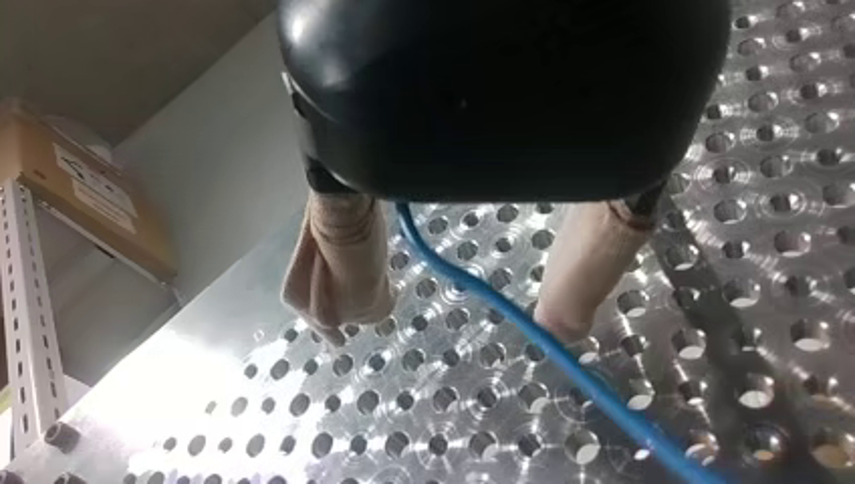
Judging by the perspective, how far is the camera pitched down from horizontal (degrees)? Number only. 43
